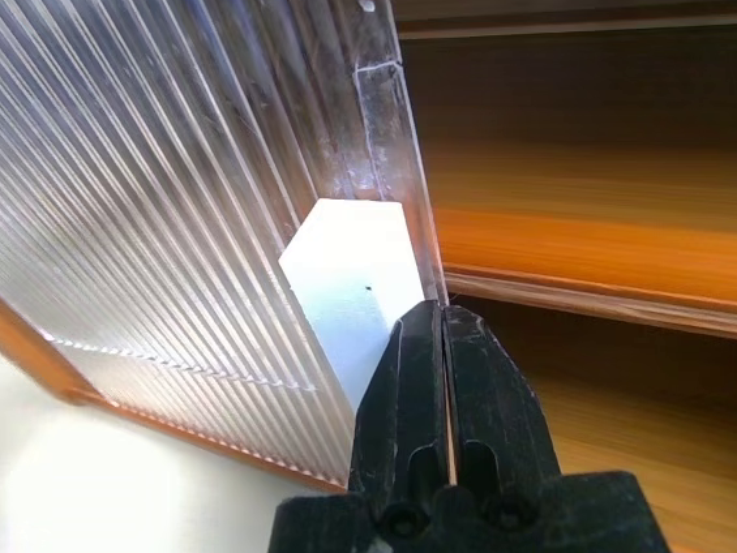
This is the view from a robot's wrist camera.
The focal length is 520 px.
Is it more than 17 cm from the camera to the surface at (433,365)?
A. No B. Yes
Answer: A. No
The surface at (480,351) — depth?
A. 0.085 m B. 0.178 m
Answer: A. 0.085 m
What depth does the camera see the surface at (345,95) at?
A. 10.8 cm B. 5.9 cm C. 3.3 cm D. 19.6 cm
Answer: A. 10.8 cm
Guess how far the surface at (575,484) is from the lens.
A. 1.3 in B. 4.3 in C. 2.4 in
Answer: C. 2.4 in
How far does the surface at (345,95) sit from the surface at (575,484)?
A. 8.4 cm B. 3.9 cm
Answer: A. 8.4 cm
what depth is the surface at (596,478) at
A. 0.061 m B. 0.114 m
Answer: A. 0.061 m
